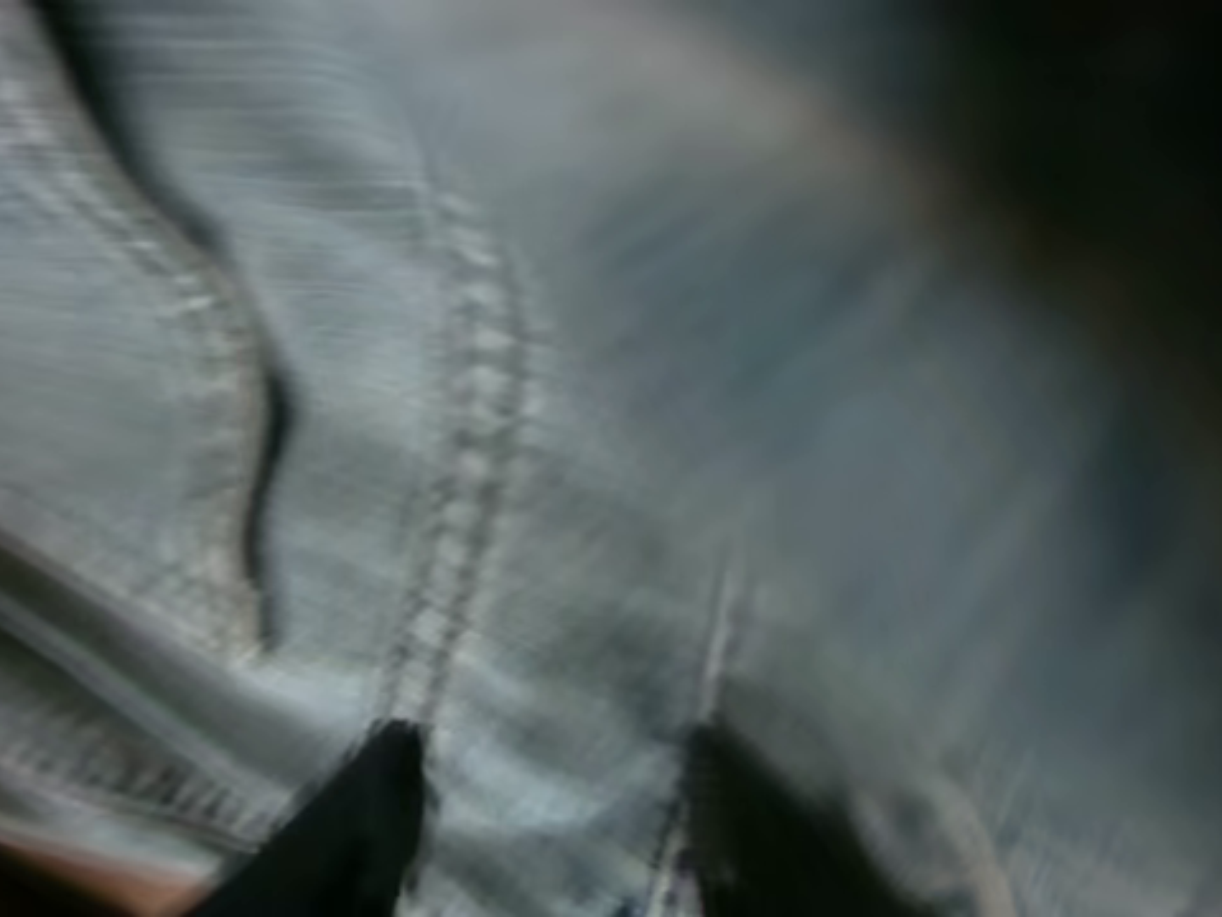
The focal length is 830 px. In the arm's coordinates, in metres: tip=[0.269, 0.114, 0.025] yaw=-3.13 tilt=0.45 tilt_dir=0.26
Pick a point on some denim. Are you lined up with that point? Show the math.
Denim: at (395, 360)
Where the gripper would land: (649, 593)
Error right in the image ≈ -0.048 m
Error up in the image ≈ 0.024 m
Image right, in the arm's axes = (cos(yaw), sin(yaw)) = (cos(-3.13), sin(-3.13)) = (-1.000, -0.012)
Image up, in the arm's axes = (-sin(yaw), cos(yaw)) = (0.012, -1.000)
Move = error right × image right + error up × image up = -0.048 × (-1.000, -0.012) + 0.024 × (0.012, -1.000) = (0.048, -0.023) m
New position = tip + move = (0.269, 0.114) + (0.048, -0.023) = (0.317, 0.091) m
Length of the move = √(0.048² + (-0.023)²) = 0.053 m
Lined up (within 0.02 m)? 0.053 ≥ 0.02, so no
